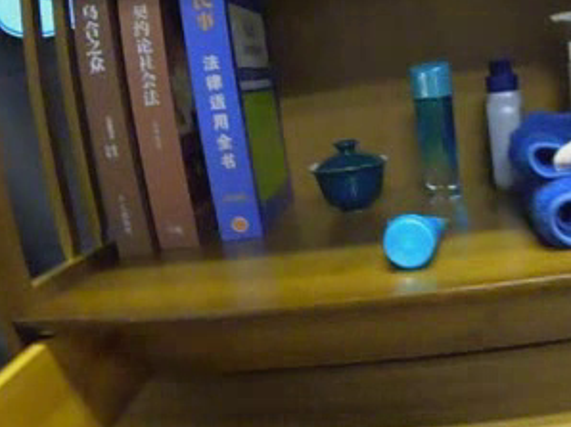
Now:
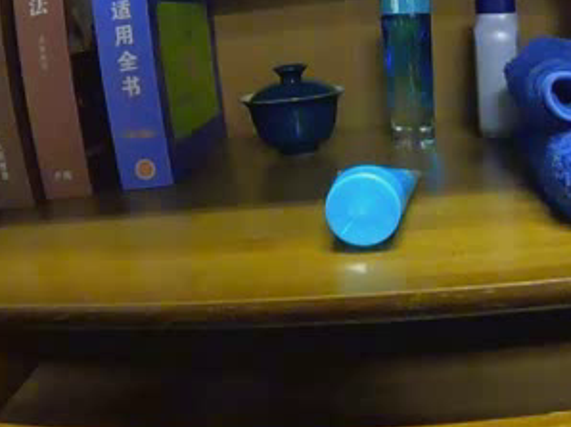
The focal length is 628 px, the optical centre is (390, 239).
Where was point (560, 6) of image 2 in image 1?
[556, 79]
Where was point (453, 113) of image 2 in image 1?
[473, 173]
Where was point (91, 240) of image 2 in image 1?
[203, 273]
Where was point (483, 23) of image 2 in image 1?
[493, 100]
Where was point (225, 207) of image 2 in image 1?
[303, 250]
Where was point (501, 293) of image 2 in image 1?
[497, 289]
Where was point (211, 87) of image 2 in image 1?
[281, 157]
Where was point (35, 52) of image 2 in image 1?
[150, 134]
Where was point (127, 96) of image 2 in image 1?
[224, 169]
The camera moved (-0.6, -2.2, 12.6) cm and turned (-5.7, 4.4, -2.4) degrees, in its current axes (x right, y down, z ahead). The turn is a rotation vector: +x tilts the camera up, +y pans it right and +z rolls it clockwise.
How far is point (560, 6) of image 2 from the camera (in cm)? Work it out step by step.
Match in image 1: (556, 79)
Lens distortion: too large to triangulate
Estimated depth ≈ 49.3 cm
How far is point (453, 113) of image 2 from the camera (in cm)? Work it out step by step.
Match in image 1: (473, 173)
Lens distortion: too large to triangulate
Estimated depth ≈ 52.2 cm
